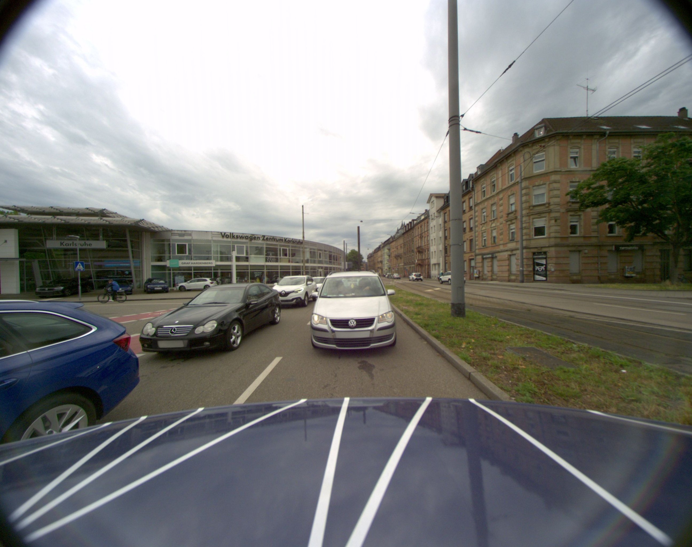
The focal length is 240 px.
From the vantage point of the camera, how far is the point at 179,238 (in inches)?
1149

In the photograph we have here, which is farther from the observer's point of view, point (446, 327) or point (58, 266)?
point (58, 266)

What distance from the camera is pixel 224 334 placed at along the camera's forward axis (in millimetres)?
4714

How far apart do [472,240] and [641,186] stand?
73.2ft

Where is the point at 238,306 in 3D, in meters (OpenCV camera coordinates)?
(-2.97, 0.83, 6.64)

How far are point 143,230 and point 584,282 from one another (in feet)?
156

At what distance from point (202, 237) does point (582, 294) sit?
37042mm

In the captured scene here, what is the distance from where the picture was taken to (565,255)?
2507 centimetres

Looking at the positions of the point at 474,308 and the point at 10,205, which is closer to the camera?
the point at 474,308

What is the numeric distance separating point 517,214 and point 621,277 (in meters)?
11.9

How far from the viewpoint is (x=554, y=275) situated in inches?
993

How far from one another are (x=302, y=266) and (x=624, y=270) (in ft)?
129

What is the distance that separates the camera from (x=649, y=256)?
25403 millimetres

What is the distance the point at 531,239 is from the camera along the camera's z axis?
26.4 m

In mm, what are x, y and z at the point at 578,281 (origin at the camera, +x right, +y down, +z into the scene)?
(24095, 557, 25274)

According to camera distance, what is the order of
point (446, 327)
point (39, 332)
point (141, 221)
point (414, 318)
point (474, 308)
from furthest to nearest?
point (141, 221)
point (474, 308)
point (414, 318)
point (446, 327)
point (39, 332)

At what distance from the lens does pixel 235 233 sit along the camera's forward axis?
31.7 m

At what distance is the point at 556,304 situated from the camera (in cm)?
1159

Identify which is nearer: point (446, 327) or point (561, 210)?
point (446, 327)

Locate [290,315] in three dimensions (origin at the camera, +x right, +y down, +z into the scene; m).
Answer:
(-2.44, 1.66, 10.37)

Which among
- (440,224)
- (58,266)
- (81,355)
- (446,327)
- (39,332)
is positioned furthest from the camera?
(440,224)

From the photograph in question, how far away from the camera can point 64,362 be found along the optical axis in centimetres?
211

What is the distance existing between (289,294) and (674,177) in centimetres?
2368
